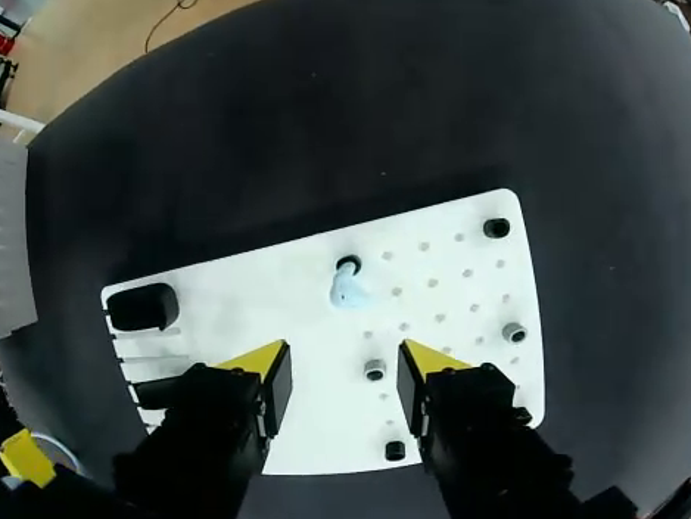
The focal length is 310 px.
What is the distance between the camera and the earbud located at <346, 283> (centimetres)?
14.0 centimetres
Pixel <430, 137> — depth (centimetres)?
16.3 centimetres
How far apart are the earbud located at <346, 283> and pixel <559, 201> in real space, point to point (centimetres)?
13.6 centimetres
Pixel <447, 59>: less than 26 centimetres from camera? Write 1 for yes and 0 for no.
1
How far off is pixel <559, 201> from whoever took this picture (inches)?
6.1 inches
